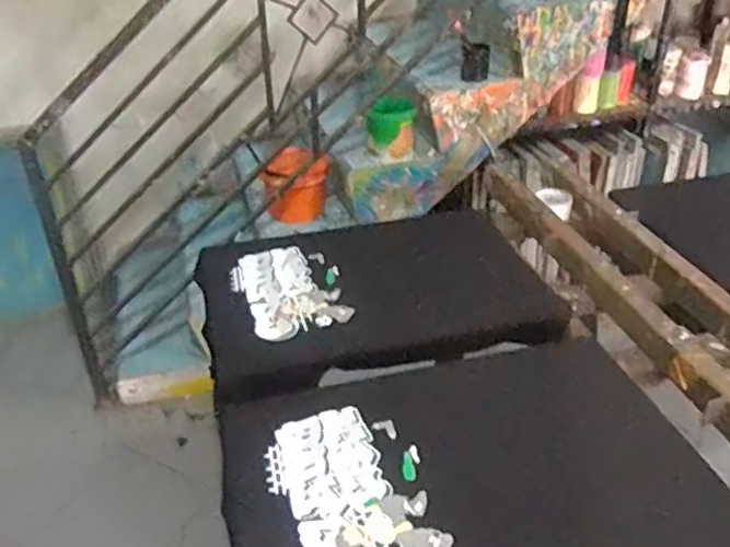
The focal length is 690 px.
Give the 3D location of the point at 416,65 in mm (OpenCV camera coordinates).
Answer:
(157, -637, 2124)

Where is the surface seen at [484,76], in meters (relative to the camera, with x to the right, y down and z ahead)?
(0.381, -0.631, 2.218)

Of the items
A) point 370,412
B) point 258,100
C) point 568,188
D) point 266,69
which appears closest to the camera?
point 370,412

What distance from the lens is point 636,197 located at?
1.691 m

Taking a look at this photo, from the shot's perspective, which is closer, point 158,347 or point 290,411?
point 290,411

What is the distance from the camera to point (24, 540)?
1.992 m

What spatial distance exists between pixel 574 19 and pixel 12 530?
222.2 centimetres

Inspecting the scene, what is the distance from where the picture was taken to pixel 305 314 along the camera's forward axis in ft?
3.960

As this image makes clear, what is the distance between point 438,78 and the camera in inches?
85.46

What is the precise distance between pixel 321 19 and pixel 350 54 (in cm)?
15.4

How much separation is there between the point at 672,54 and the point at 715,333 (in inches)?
72.25

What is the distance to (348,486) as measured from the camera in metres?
0.895

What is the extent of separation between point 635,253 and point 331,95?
1128 mm

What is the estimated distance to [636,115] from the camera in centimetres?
256.5

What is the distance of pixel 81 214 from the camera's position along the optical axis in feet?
6.675

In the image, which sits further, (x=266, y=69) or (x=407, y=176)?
(x=407, y=176)

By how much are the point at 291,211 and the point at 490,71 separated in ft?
2.551

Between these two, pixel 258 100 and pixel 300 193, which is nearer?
pixel 300 193

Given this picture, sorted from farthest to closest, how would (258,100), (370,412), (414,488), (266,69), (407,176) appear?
1. (258,100)
2. (407,176)
3. (266,69)
4. (370,412)
5. (414,488)

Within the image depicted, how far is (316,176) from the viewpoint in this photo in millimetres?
2253

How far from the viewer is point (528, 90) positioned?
2182 millimetres

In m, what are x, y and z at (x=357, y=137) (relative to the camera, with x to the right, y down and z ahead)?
(-0.024, -0.421, 2.145)

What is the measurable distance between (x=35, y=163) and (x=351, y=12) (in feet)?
3.292
